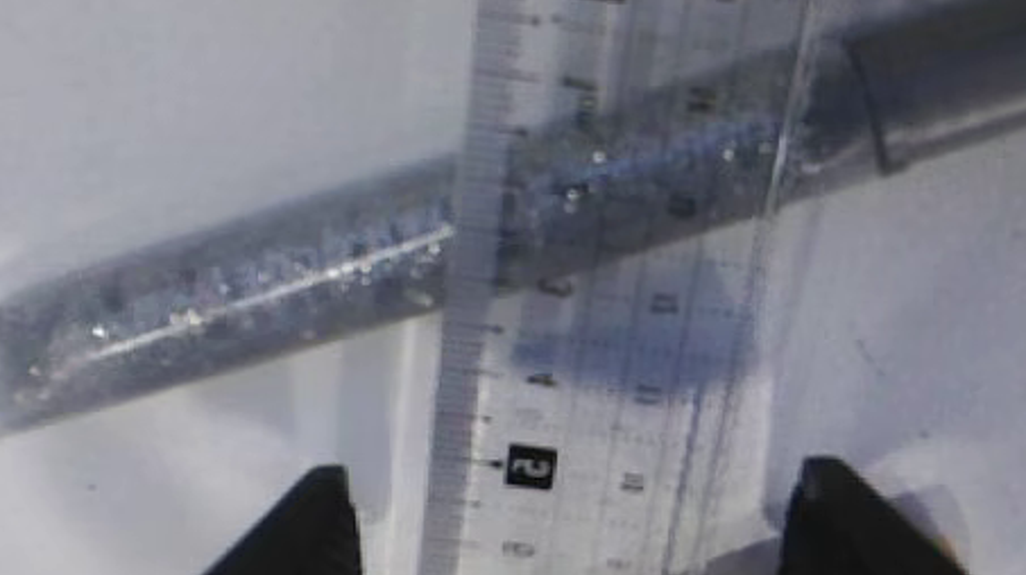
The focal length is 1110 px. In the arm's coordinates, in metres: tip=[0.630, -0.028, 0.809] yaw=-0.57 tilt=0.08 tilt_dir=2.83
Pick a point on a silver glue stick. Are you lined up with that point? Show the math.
Silver glue stick: at (594, 193)
Spot straight below the gripper: (564, 493)
Offset right in the image ≈ 0.003 m
Offset up in the image ≈ 0.035 m
Image right, in the arm's axes = (cos(yaw), sin(yaw)) = (cos(-0.57), sin(-0.57)) = (0.842, -0.540)
Image up, in the arm's axes = (-sin(yaw), cos(yaw)) = (0.540, 0.842)
Move = offset right · image right + offset up · image up = 0.003 · (0.842, -0.540) + 0.035 · (0.540, 0.842) = (0.021, 0.028) m
New position = tip + move = (0.630, -0.028) + (0.021, 0.028) = (0.651, 0.000) m
Distance to move = √(0.021² + 0.028²) = 0.035 m
Lined up (within 0.02 m)? 0.035 ≥ 0.02, so no
